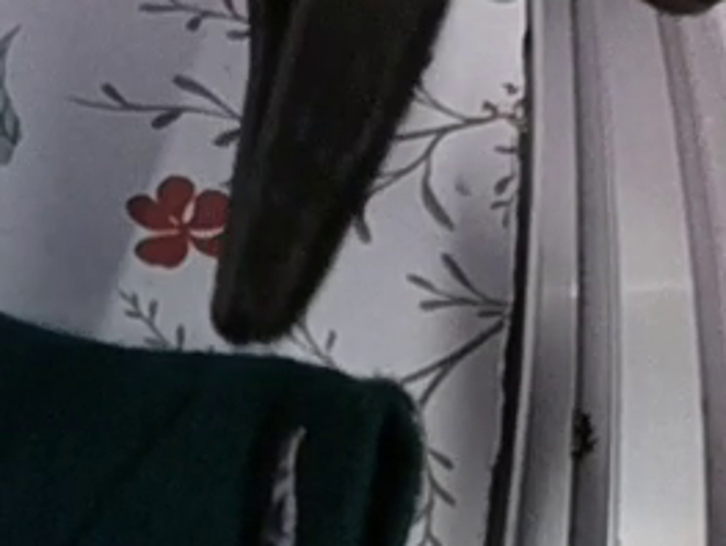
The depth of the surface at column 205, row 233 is 14 cm.
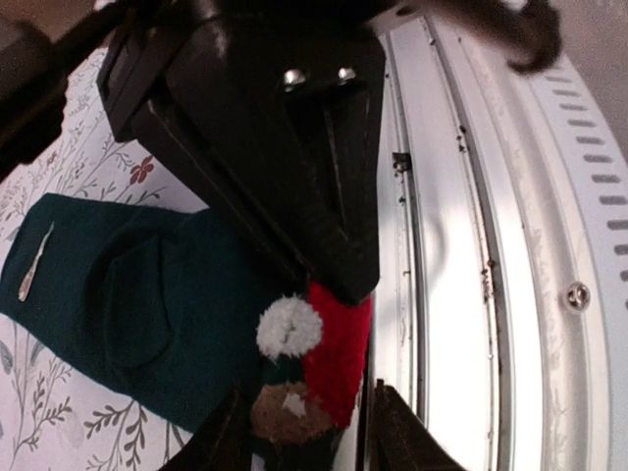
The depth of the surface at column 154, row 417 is 11 cm.
